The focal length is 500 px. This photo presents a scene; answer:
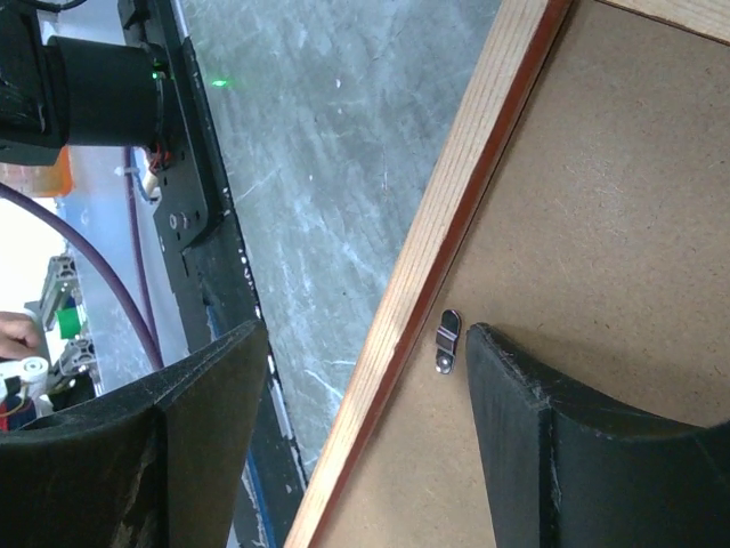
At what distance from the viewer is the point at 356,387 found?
0.633 feet

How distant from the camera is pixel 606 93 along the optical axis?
0.371ft

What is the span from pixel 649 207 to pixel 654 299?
0.021 m

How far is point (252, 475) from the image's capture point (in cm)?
32.1

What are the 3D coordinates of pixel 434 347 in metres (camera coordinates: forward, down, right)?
(0.169, 0.025, 0.024)

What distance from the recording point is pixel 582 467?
0.201 ft

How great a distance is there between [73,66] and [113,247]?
0.881 feet

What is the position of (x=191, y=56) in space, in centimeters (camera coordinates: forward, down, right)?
(31.0, -13.5, -10.8)

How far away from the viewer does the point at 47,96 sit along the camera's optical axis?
0.276 metres

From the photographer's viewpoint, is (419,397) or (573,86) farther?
(419,397)

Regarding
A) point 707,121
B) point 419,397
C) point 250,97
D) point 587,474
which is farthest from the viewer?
point 250,97

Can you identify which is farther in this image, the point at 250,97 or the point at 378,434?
the point at 250,97

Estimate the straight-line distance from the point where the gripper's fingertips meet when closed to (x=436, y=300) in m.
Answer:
0.030

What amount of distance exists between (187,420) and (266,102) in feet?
0.646

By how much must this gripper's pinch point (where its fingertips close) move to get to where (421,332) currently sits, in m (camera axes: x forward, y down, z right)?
(0.023, 0.002, 0.019)

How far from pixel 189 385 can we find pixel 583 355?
9.6 cm

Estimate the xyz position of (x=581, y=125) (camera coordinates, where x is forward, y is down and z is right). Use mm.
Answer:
(119, -37, 53)

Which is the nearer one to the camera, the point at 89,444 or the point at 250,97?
the point at 89,444

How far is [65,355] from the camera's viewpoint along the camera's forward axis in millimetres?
730

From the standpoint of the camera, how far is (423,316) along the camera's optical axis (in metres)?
0.169

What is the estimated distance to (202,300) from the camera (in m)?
0.341

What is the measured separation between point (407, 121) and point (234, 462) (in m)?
0.125

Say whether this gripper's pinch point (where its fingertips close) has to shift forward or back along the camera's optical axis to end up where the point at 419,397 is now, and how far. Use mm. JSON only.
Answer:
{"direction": "forward", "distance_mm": 29}

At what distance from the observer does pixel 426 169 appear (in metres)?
0.175

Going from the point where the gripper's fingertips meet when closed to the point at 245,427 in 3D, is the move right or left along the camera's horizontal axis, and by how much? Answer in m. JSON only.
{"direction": "left", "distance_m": 0.031}

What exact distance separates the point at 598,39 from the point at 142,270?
1.317 feet

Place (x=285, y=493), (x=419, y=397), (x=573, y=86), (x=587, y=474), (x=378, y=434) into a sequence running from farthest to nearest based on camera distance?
(x=285, y=493)
(x=378, y=434)
(x=419, y=397)
(x=573, y=86)
(x=587, y=474)
